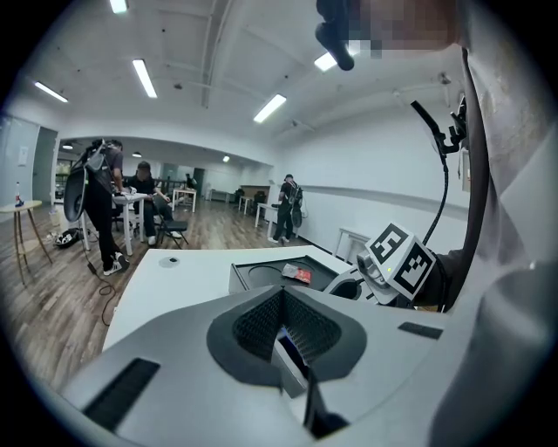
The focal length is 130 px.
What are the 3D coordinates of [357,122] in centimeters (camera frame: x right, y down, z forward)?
(155.8, -203.2, 210.7)

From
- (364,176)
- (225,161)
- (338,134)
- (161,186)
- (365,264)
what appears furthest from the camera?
(225,161)

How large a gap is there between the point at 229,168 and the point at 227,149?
1.953 meters

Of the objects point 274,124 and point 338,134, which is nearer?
point 338,134

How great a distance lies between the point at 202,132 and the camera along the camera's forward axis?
10.018 ft

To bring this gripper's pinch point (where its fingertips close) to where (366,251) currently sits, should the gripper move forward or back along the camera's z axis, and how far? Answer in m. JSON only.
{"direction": "forward", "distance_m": 0.078}

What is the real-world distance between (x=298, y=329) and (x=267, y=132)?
504.2 cm

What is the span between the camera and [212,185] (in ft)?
17.270

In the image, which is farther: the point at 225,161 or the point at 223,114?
the point at 225,161

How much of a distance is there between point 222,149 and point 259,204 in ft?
6.700

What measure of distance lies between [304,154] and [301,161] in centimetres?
23.8

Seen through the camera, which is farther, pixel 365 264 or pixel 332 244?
pixel 332 244

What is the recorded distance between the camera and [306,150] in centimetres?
332.2

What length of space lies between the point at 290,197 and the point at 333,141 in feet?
5.387

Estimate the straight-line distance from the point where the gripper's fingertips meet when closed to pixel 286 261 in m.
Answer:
0.261

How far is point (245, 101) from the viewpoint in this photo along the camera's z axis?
8.581 feet

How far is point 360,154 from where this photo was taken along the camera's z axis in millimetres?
2140

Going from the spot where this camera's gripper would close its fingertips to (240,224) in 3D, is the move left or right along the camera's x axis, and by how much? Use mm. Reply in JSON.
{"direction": "left", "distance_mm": 1200}

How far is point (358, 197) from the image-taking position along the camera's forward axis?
225.9cm

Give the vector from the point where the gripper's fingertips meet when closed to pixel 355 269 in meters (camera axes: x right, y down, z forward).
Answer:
(0.127, 0.034, 0.105)

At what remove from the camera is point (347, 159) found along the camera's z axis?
7.799ft

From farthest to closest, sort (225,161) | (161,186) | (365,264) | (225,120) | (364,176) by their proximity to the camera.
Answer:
(225,161) > (225,120) > (161,186) > (364,176) > (365,264)

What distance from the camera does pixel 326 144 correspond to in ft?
9.114

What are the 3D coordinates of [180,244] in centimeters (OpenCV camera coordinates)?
(-162.4, 36.2, 180.3)

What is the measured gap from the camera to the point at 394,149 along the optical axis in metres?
1.617

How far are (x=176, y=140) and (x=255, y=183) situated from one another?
3416 millimetres

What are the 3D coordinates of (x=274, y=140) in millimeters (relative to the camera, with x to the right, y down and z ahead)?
(-241, -2856, 4189)
